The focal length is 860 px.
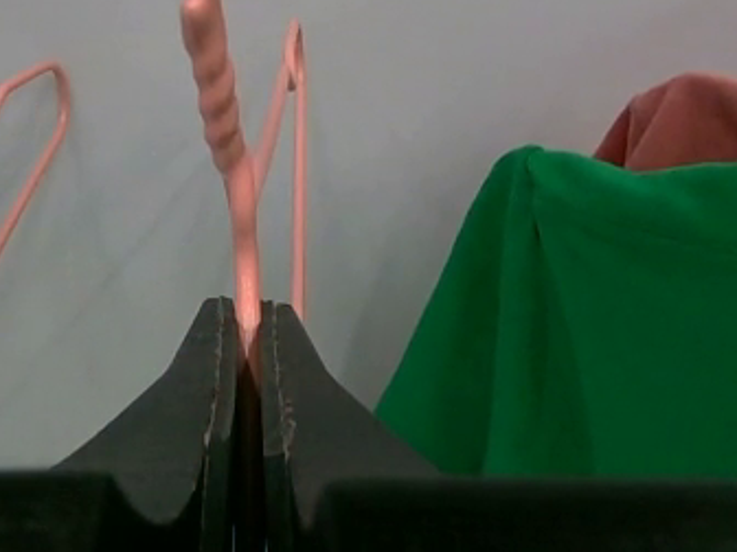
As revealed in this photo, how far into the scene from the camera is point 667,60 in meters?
0.406

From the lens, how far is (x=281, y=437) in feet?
0.292

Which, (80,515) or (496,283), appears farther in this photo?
(496,283)

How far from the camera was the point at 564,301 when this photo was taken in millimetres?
300

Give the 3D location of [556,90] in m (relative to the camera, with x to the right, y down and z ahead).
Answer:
(0.085, -0.086, 0.401)

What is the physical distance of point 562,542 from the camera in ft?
0.114

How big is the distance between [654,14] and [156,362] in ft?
0.964

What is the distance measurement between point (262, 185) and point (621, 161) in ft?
0.514

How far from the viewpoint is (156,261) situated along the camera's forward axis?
40.7 cm

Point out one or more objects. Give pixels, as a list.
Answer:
- bare pink hanger (211, 79)

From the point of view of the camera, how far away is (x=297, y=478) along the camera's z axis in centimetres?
7.6

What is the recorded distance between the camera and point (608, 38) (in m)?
0.392

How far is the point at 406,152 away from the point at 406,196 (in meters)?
0.024

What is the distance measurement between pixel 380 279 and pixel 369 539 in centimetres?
41.1

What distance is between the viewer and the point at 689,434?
26.7 cm

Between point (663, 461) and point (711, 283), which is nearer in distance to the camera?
point (711, 283)

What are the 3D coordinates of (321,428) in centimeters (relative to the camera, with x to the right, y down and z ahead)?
(-0.5, 1.6, 9.1)

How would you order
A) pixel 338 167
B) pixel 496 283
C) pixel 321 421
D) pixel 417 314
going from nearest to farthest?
pixel 321 421 < pixel 496 283 < pixel 338 167 < pixel 417 314
